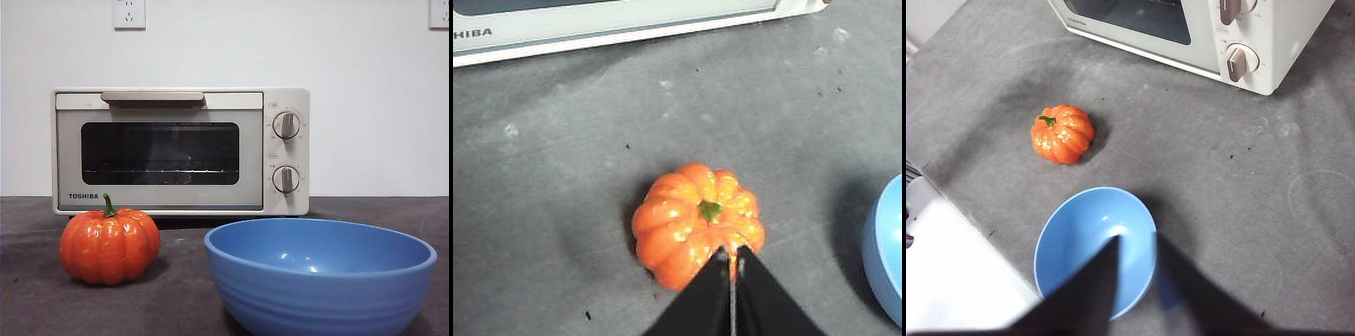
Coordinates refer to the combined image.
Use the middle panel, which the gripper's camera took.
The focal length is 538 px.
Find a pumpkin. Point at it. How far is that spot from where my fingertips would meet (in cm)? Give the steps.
Where the fingertips would meet: at (738, 263), depth ~ 12.3 cm
Pumpkin: at (691, 222), depth ~ 33.3 cm
Ahead = object depth - fingertip depth = 33.3 - 12.3 = 21.0 cm
Right of the fingertips ~ -2.8 cm
Down from the fingertips ~ 2.5 cm
Distance = sqrt(ahead**2 + right**2 + down**2) = sqrt(21.0**2 + (-2.8)**2 + 2.5**2) = 21.3 cm
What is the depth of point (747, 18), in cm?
46.6
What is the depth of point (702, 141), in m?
0.422
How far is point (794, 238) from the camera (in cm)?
41.0
